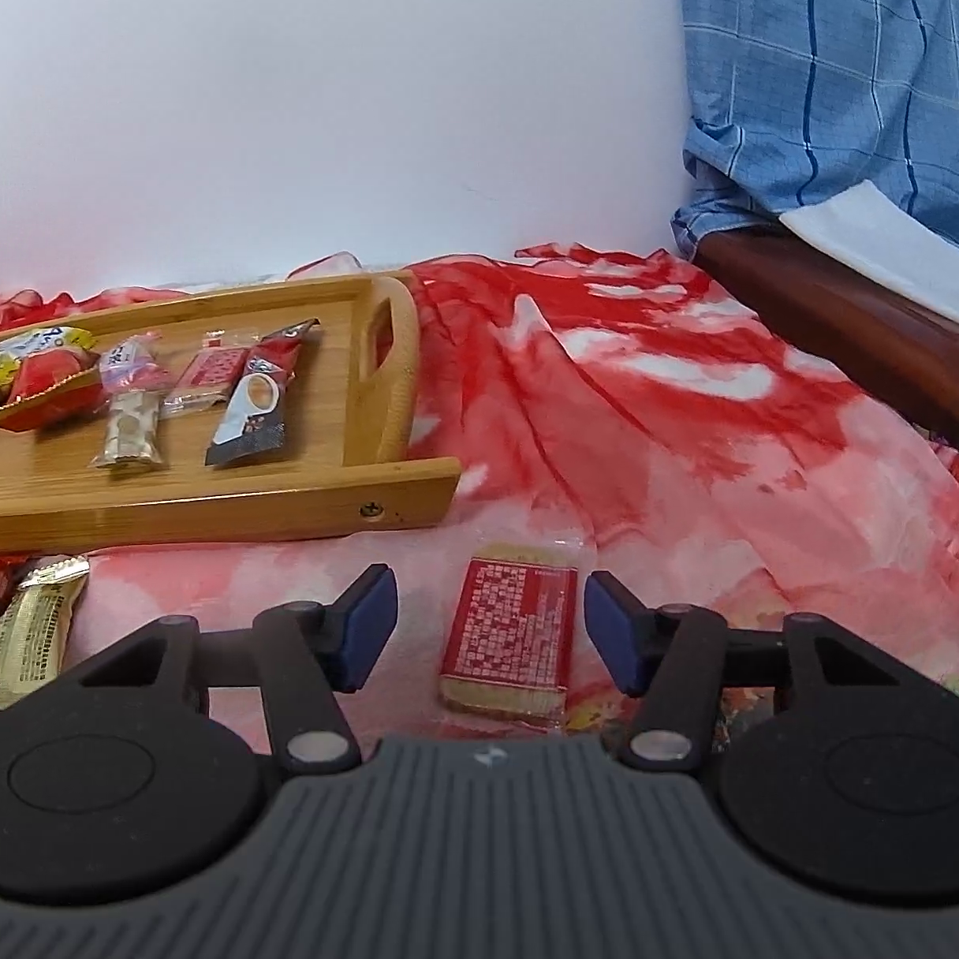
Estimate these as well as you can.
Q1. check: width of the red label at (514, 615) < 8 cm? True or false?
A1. true

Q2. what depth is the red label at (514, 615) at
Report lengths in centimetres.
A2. 17.5 cm

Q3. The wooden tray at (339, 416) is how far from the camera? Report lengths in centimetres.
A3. 26.7 cm

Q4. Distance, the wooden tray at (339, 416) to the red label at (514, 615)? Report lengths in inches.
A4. 5.4 in

